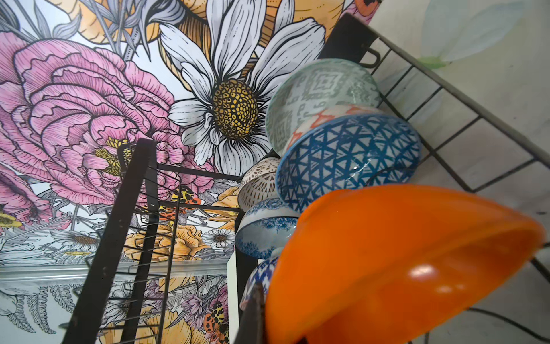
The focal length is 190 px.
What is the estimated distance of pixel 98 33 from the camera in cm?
22.7

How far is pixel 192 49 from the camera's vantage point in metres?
0.252

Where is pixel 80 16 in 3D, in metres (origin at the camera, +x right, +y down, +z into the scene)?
(-0.210, -0.173, 0.214)

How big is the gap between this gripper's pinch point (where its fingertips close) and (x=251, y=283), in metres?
0.134

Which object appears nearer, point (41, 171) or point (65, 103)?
point (65, 103)

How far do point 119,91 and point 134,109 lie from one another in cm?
2.7

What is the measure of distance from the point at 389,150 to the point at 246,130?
248 mm

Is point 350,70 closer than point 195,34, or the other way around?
point 350,70

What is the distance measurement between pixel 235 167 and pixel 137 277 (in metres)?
0.253

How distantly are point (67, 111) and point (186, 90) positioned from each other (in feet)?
0.576

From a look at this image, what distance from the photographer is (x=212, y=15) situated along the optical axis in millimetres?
232

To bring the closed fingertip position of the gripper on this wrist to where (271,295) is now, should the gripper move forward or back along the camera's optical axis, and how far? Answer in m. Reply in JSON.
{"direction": "back", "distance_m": 0.023}

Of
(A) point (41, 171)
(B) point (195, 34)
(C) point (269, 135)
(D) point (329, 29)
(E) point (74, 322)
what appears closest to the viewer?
(E) point (74, 322)

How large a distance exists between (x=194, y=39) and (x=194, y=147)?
169 mm

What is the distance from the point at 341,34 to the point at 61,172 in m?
0.506

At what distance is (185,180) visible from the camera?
1.399ft

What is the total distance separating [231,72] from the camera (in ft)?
0.922

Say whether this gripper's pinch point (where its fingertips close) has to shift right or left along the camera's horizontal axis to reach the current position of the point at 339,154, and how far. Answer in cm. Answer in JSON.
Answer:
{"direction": "right", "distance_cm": 7.6}

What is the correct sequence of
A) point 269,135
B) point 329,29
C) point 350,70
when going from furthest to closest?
point 329,29, point 269,135, point 350,70

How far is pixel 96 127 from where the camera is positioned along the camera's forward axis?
0.308 metres

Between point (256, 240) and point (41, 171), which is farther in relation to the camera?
point (41, 171)

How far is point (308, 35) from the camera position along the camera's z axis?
10.45 inches

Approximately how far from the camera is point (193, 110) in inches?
12.30

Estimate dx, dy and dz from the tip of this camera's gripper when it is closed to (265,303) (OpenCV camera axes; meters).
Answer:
(-0.001, -0.007, -0.021)

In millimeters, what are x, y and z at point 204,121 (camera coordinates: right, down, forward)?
(-112, -98, 330)

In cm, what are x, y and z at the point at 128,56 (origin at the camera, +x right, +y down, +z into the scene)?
(-18.1, -15.1, 24.8)

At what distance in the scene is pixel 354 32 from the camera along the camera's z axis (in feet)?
0.652
